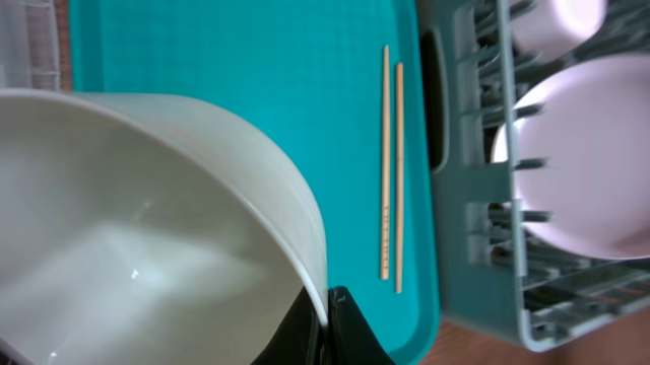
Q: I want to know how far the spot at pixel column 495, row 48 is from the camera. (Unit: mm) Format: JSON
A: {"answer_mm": 288}
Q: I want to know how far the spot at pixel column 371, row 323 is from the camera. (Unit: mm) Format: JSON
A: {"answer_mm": 325}
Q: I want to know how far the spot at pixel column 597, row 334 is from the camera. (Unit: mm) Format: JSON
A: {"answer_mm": 503}
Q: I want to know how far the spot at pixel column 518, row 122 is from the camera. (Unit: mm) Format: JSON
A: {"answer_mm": 352}
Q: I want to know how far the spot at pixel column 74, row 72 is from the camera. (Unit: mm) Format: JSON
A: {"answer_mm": 220}
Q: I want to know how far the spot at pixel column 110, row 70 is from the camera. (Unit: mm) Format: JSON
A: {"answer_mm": 239}
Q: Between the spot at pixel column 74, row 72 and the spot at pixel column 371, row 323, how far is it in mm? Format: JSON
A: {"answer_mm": 320}
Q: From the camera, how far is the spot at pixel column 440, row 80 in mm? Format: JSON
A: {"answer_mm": 342}
